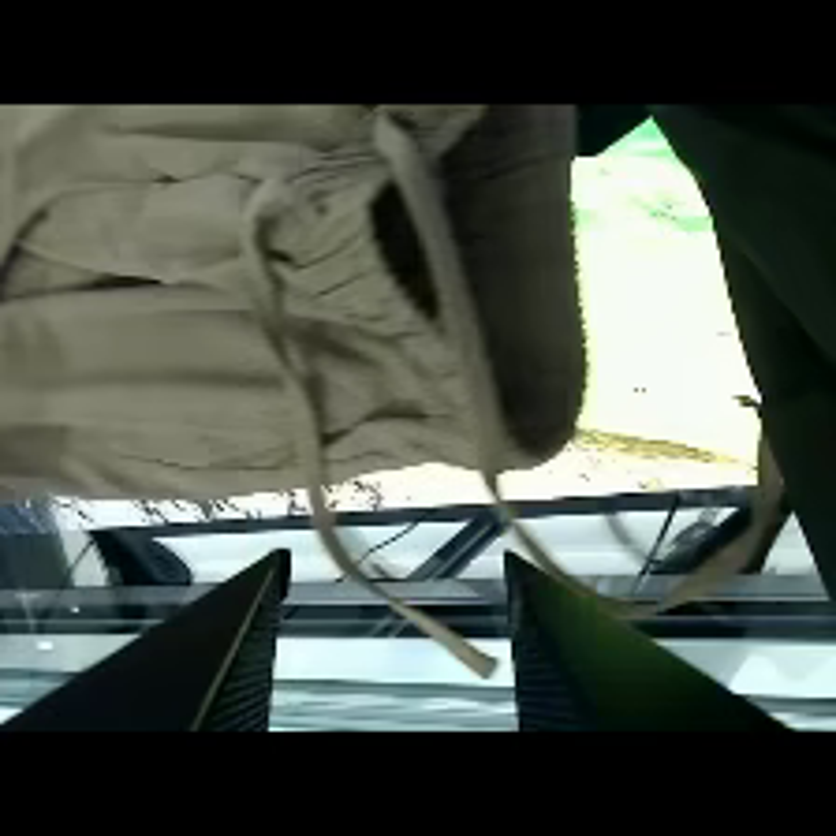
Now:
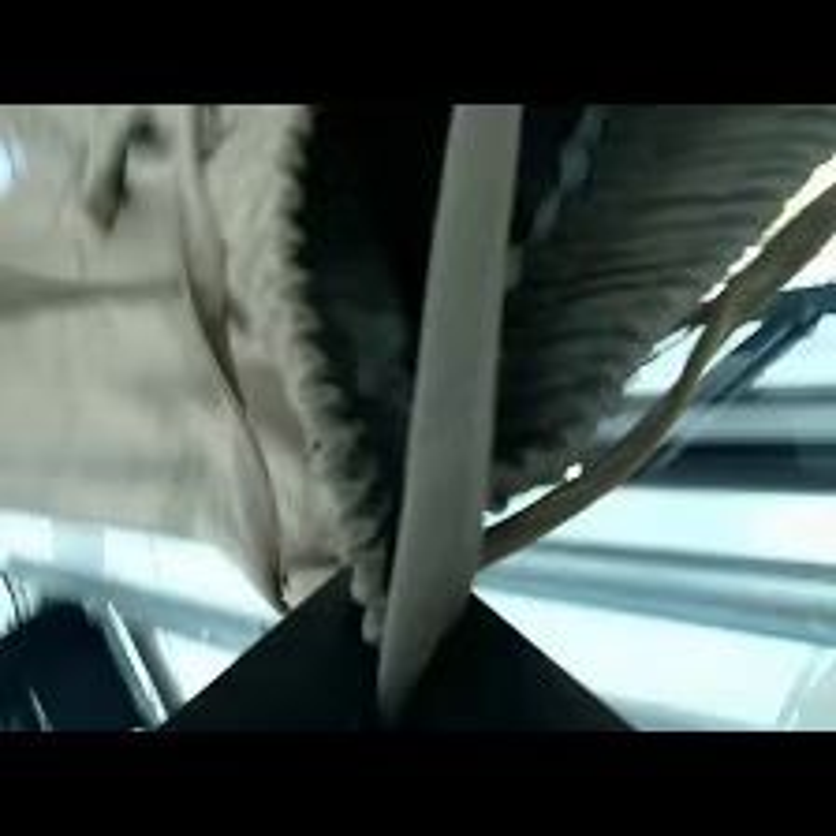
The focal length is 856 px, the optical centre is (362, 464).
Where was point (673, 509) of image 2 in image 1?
[401, 656]
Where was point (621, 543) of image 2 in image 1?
[365, 682]
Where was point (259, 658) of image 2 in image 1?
on the gripper
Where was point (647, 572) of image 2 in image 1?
[383, 705]
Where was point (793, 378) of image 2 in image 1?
[474, 566]
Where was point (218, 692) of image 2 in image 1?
on the gripper
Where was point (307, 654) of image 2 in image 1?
on the gripper
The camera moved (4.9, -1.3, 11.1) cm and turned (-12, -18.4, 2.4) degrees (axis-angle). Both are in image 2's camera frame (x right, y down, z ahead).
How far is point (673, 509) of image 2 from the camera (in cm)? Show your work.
Match in image 1: (401, 656)
Lens distortion: small
Without the rotation = (401, 656) rotated by (12, 18.4, -2.4) degrees = (692, 471)
Shift in y = 471 - 509 = -38 px
Pixels from centre = 471 - 464 = 7 px
Depth = (focal length * move down - pixels from centre * move ahead) / shift = (856 * (-1.3) - 7 * 11.1) / (-38) = (-1112.8 - 77.7) / (-38) = -1190.5 / (-38) = 31.3 cm
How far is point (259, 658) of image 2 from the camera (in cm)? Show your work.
Match in image 1: it moves with the camera, so can't triangulate
Depth: about 11.9 cm
